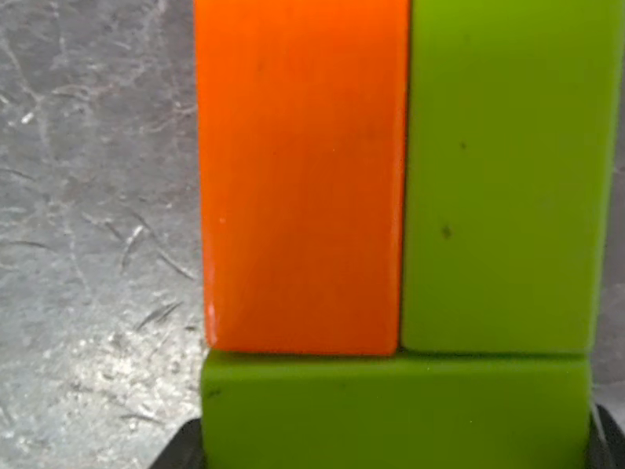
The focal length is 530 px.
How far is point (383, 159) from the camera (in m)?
0.08
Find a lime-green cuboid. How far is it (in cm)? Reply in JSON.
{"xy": [515, 126], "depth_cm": 7.8}
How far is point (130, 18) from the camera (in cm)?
10.3
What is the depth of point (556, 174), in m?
0.08
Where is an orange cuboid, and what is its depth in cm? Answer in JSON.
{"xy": [303, 134], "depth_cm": 7.7}
